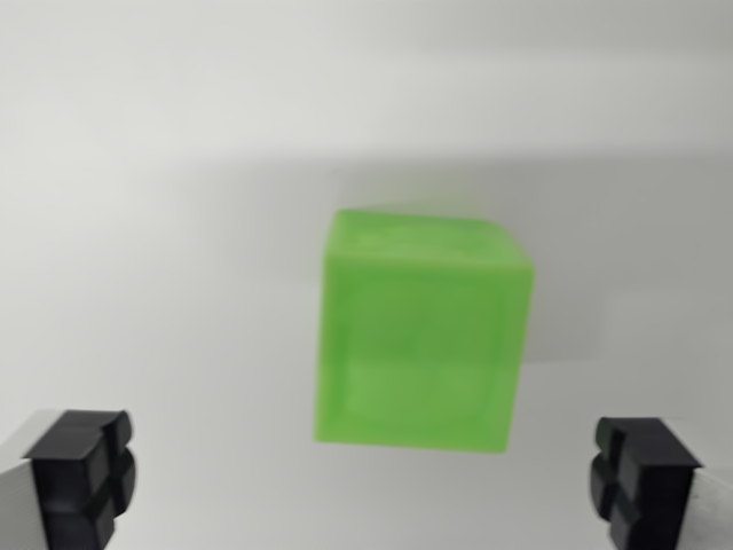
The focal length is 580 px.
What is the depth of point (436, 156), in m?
0.191
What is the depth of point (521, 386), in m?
0.212
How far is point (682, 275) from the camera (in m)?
0.201
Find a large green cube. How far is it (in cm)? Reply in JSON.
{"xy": [426, 292], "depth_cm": 15.2}
